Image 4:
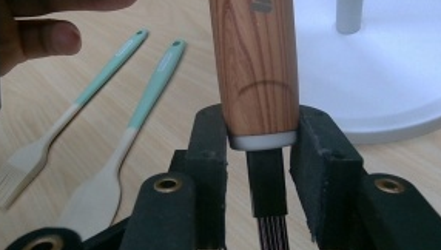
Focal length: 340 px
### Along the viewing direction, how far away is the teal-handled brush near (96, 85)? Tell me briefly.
The depth is 0.308 m.

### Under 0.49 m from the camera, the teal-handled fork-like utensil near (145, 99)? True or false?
True.

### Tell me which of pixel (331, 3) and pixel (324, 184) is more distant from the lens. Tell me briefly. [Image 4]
pixel (331, 3)

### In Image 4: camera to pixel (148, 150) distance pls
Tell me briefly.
Roughly 0.253 m.

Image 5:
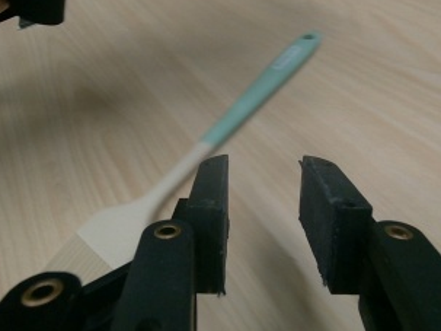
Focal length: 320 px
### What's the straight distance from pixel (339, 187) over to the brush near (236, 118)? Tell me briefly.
The distance is about 0.093 m.

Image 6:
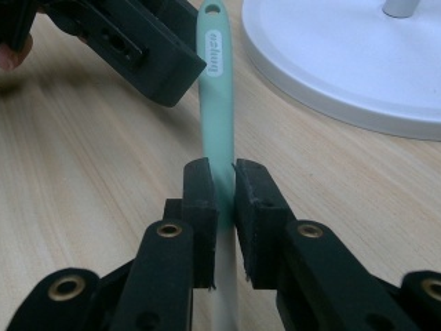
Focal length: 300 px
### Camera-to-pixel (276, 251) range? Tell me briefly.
That's 0.074 m.

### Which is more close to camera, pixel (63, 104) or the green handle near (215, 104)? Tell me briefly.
The green handle near (215, 104), it seems.

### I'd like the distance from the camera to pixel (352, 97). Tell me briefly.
It's about 0.163 m away.

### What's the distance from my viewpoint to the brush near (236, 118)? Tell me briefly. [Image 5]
Estimated at 0.163 m.

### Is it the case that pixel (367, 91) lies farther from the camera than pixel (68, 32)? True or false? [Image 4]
True.

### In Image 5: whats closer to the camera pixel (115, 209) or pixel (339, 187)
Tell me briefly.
pixel (339, 187)

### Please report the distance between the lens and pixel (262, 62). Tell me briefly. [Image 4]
Around 0.081 m.

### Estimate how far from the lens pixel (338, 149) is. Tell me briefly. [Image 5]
Maybe 0.147 m.

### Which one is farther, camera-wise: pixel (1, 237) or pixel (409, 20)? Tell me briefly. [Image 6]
It would be pixel (409, 20).

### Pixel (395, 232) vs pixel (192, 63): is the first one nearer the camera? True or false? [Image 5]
True.

